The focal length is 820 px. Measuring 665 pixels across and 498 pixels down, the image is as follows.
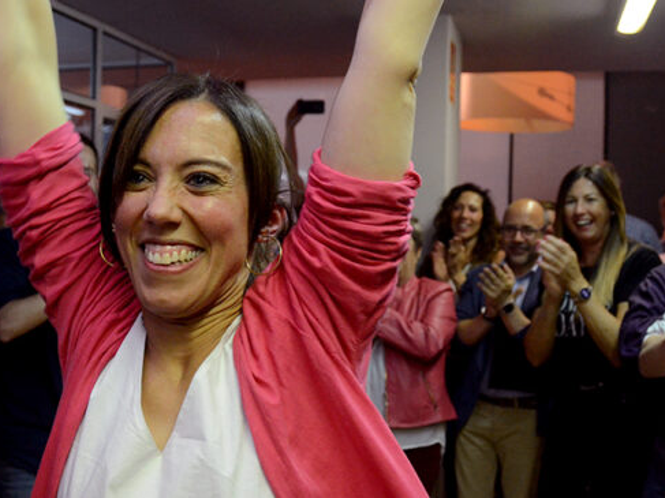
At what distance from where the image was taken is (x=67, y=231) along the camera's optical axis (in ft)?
3.41

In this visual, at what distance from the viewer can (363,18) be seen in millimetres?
906

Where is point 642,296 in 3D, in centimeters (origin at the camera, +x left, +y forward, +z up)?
(-101, 271, -16)

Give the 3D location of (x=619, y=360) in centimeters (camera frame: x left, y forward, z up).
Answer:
(-98, 283, -38)

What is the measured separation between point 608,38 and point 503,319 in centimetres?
285

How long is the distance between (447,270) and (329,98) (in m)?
3.92

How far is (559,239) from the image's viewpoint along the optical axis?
2994mm

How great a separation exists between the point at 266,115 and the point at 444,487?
2771mm

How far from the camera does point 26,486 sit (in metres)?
2.26

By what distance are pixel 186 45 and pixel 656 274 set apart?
3.48 metres

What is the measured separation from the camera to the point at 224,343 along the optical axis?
97cm

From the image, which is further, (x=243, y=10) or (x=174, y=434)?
(x=243, y=10)

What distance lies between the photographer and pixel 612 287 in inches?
120

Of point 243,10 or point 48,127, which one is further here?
point 243,10

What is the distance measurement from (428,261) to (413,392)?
1303 mm

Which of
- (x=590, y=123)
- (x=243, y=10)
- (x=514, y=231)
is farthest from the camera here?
(x=590, y=123)

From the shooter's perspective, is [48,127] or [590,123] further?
[590,123]

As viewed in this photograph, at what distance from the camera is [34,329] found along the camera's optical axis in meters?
2.34

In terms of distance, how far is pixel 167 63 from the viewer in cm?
540

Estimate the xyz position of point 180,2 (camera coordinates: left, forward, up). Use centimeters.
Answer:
(81, 436, 132)

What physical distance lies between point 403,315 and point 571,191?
0.85 metres

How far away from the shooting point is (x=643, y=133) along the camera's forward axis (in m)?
7.71

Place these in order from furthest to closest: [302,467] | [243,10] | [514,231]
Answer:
[243,10]
[514,231]
[302,467]
